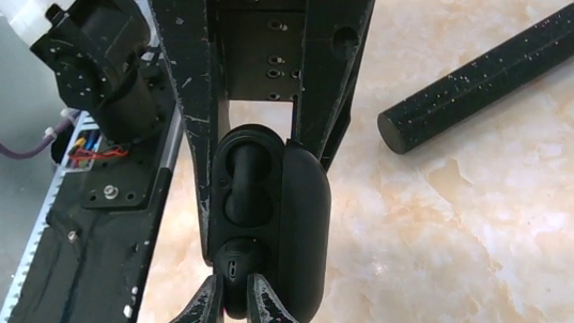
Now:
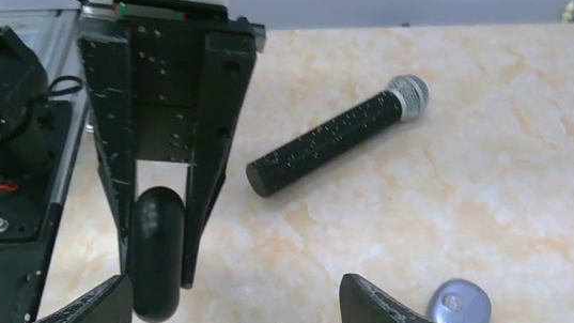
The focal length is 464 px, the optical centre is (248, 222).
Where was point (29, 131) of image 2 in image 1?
[135, 90]
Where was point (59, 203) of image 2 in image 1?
[168, 168]
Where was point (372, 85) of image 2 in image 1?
[551, 0]
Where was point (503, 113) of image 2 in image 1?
out of view
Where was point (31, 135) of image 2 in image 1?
[137, 95]
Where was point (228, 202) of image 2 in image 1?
[354, 161]
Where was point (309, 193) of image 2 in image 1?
[460, 146]
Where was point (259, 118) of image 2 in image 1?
[394, 58]
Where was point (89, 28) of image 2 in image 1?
out of view
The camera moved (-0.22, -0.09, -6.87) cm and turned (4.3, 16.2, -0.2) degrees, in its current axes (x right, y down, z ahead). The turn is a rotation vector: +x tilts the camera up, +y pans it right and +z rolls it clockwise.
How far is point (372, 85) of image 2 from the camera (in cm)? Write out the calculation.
Match in image 1: (551, 0)
Lens distortion: small
With the camera's turn undone = (551, 0) rotated by (-4.3, -16.2, 0.2) degrees = (384, 66)
Shift in y = 66 - 85 = -19 px
Pixels from centre = 66 - 222 = -156 px
Depth = (focal length × move down - pixels from centre × move ahead) / shift = (464 × (-0.09) - (-156) × (-6.87)) / (-19) = (-41.76 - 1071.72) / (-19) = -1113.48 / (-19) = 58.6 cm
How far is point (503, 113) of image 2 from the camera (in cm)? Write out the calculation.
Match in image 1: out of view, so can't triangulate
Depth by eye ≈ 54.8 cm
